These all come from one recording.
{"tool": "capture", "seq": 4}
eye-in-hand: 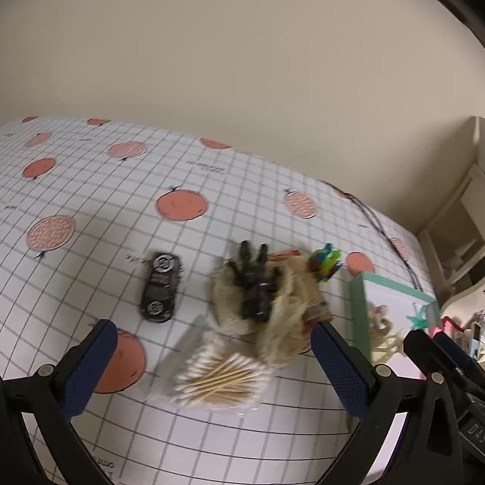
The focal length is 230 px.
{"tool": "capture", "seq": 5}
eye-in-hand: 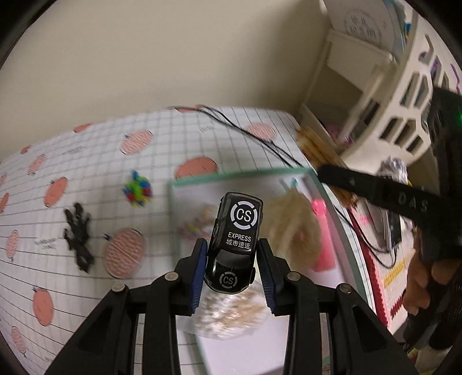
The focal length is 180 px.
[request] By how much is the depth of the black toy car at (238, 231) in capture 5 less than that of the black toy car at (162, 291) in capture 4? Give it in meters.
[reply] 0.097
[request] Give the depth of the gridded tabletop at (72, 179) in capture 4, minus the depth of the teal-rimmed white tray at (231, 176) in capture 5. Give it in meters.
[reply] 0.043
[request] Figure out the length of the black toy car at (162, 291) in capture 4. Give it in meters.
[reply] 0.068
